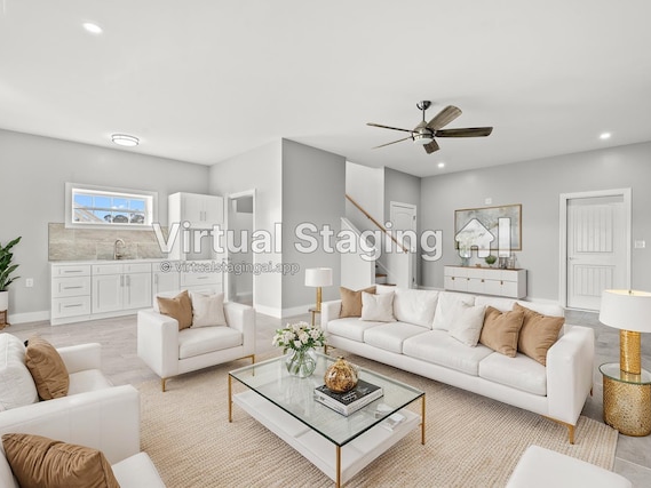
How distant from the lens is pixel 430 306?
3.45 metres

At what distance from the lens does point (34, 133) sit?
5438mm

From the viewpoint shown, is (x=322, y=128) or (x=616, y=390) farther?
(x=322, y=128)

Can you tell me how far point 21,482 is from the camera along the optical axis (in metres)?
1.06

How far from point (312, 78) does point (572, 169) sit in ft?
17.8

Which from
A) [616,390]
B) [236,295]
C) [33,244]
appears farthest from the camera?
[236,295]

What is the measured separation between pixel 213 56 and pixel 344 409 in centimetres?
315

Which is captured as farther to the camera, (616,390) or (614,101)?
(614,101)

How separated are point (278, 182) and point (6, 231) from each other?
4.15 m

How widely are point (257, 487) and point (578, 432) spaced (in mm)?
2092

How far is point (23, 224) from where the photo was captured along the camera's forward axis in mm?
5447

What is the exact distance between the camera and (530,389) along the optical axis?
2.30m

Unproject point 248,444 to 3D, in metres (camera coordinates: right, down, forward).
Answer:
(-0.48, 1.27, 2.19)

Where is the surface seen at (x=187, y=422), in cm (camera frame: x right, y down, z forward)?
(-98, 126, 246)

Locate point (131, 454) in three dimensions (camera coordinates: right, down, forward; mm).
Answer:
(-933, 1012, 1678)

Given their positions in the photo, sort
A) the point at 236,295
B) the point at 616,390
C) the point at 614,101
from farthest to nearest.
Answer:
the point at 236,295 > the point at 614,101 > the point at 616,390

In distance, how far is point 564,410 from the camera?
2151 millimetres

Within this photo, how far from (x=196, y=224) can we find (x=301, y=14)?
5.07 metres

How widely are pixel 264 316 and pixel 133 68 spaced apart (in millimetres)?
3876

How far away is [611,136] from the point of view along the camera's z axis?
207 inches

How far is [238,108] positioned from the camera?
440 cm

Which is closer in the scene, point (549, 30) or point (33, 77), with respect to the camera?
point (549, 30)

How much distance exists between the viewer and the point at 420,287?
8597mm
